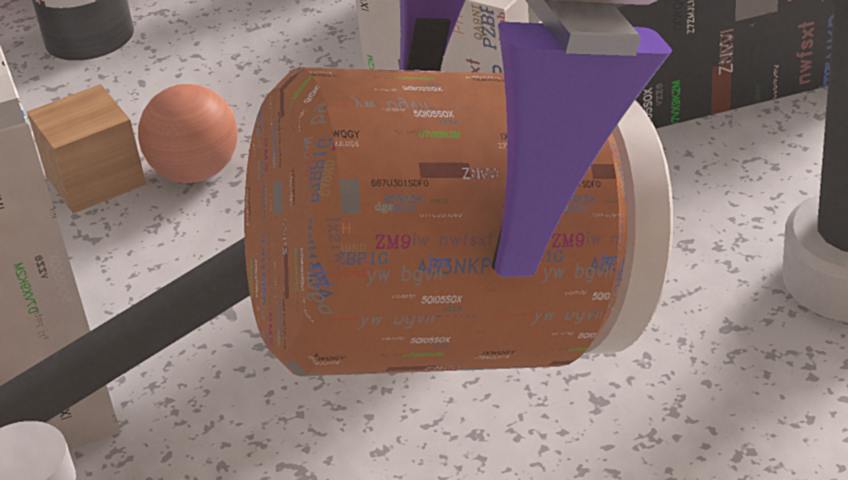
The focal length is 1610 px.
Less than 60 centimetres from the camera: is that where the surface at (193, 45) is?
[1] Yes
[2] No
2
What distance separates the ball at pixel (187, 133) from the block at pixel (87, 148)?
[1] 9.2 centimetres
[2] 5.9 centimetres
2
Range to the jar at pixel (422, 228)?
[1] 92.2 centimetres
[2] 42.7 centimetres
2
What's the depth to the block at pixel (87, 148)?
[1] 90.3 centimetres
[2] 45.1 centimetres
1
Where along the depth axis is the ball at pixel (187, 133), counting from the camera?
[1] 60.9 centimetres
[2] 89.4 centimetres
2
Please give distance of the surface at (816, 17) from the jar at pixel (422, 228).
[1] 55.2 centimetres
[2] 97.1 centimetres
1
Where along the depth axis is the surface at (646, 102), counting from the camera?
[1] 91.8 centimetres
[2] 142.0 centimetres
1
